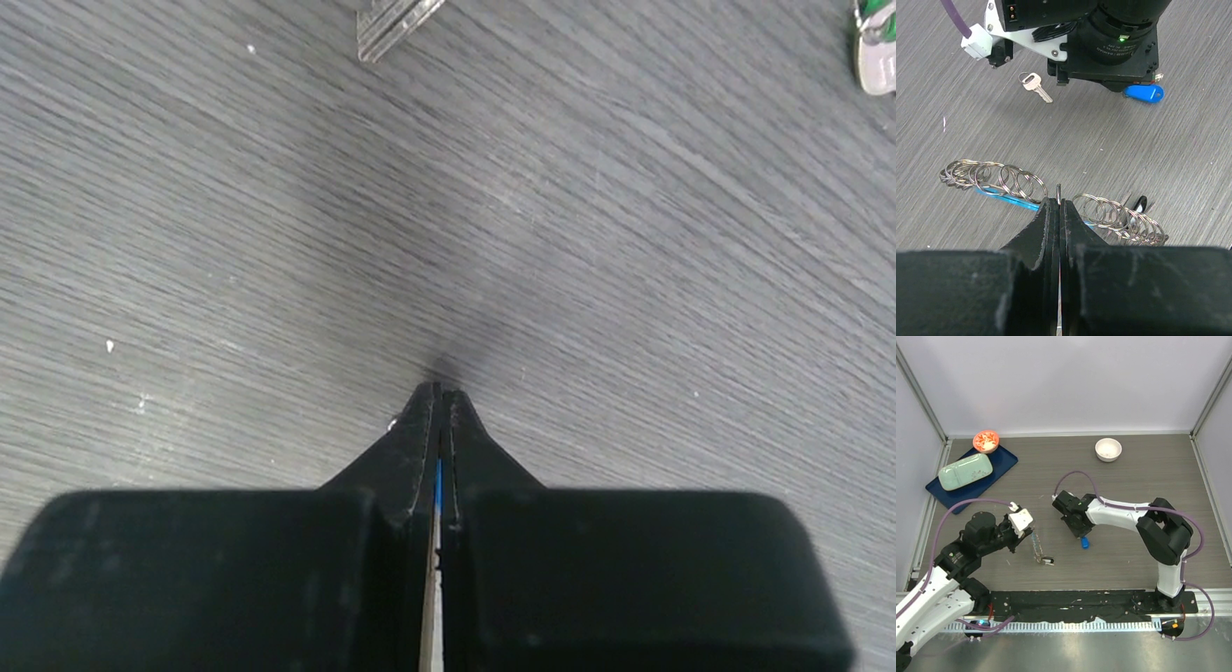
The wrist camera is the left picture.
point (714, 142) camera distance:
4.7 inches
nearer of point (209, 83) and point (319, 610):
point (319, 610)
point (260, 124) distance to camera:
4.2 inches
measured depth of point (623, 364):
6.0 inches
far object point (437, 156) vs point (594, 563):
point (437, 156)
